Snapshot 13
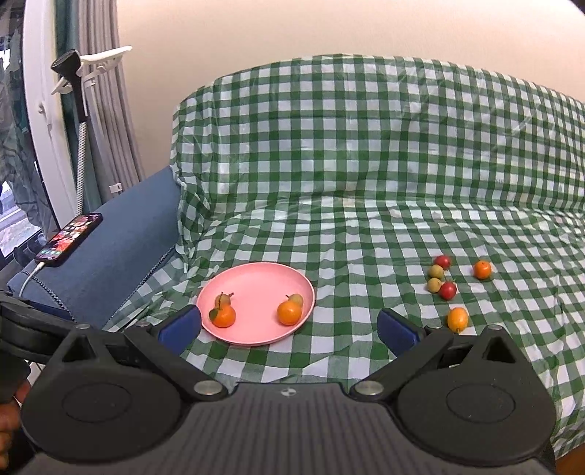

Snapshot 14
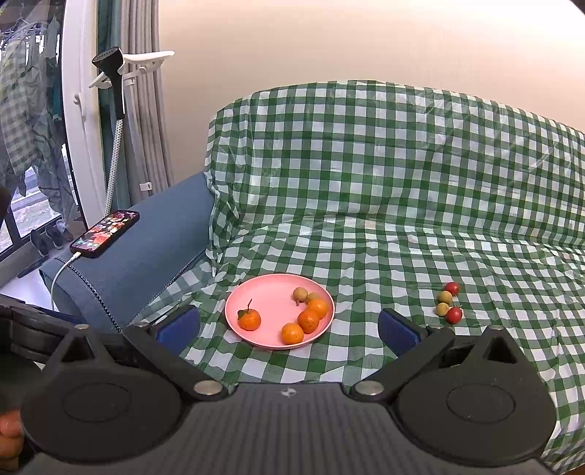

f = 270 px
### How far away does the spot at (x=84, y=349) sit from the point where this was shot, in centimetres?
Maybe 6.8 cm.

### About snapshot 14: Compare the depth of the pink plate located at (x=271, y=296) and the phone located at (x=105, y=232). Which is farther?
The pink plate sits farther back.

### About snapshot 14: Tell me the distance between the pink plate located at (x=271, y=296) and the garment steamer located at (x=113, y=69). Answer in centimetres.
Looks like 86.2 cm.

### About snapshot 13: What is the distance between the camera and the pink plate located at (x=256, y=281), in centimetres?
51.3 cm or so.

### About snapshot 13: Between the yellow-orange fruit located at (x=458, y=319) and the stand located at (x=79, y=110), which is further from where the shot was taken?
The stand is farther.

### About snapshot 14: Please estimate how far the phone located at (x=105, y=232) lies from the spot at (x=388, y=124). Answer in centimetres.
That's roughly 76.6 cm.

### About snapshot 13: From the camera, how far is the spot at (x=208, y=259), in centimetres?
The depth is 59.0 cm.

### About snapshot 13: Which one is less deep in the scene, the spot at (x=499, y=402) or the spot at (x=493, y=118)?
The spot at (x=499, y=402) is closer.

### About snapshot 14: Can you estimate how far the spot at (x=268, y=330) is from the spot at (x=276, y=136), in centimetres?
About 58.5 cm, straight-line.

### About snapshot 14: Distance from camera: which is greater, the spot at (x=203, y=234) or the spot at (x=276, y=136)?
The spot at (x=276, y=136), by depth.

